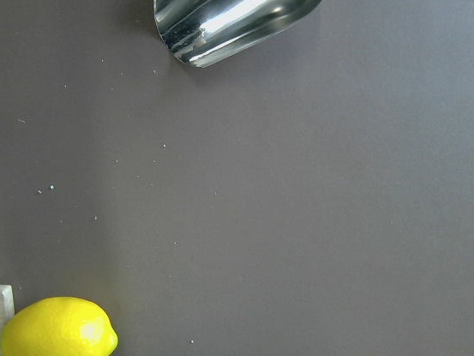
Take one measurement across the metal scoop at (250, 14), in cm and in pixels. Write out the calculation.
True size ≈ 12.1 cm
Opposite edges: (153, 14), (307, 14)
Size in the image = 307 - 153 = 154 px
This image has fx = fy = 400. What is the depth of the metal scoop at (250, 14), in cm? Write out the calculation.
Distance from the camera = focal length * true size / size in the image = 400 * 12.1 / 154 = 31.4 cm
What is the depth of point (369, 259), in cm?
37.0
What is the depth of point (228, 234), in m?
0.358
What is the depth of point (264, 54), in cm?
34.2
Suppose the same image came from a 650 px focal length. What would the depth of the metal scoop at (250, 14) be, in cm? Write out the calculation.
Distance from the camera = focal length * true size / size in the image = 650 * 12.1 / 154 = 51.1 cm
